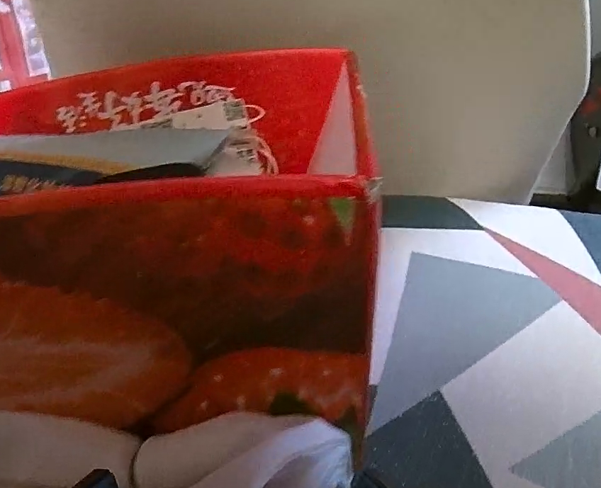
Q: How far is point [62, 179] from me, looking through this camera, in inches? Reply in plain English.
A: The depth of point [62, 179] is 10.3 inches.
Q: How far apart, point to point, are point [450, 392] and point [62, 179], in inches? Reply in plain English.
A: The straight-line distance between point [450, 392] and point [62, 179] is 8.9 inches.
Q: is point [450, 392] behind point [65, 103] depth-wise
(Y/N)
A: N
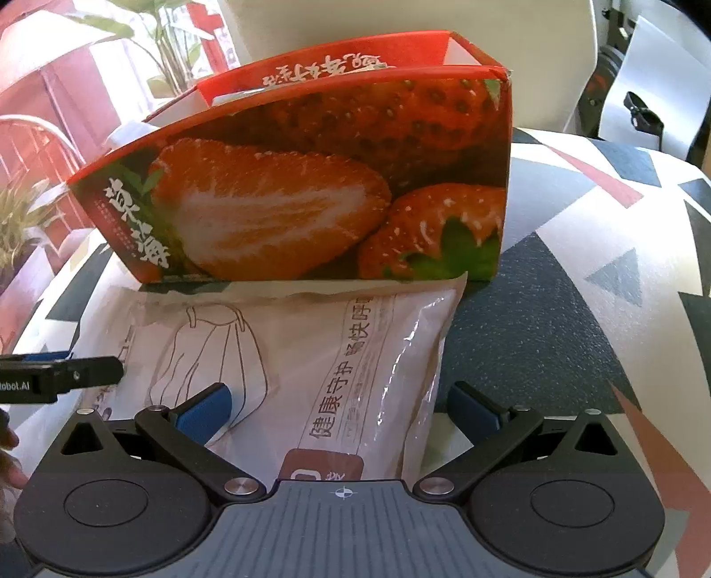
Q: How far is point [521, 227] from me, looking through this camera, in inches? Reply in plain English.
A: The depth of point [521, 227] is 8.6 inches.
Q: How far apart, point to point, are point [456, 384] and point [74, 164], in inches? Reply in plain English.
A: The straight-line distance between point [456, 384] and point [74, 164] is 24.3 inches.
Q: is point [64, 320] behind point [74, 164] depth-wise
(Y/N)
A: N
